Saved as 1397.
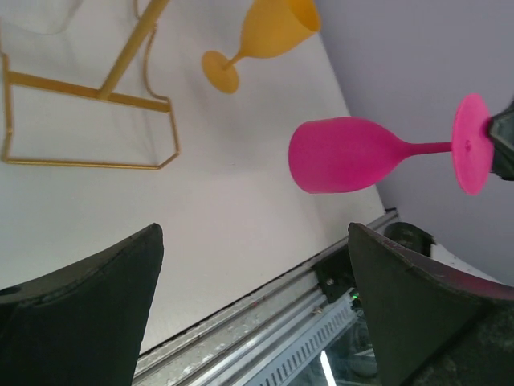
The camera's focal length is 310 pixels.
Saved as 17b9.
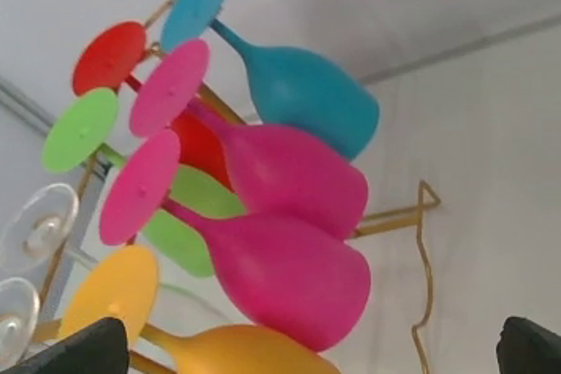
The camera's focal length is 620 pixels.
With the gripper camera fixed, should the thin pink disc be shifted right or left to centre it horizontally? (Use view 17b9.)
right

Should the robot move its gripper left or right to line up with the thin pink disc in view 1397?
right

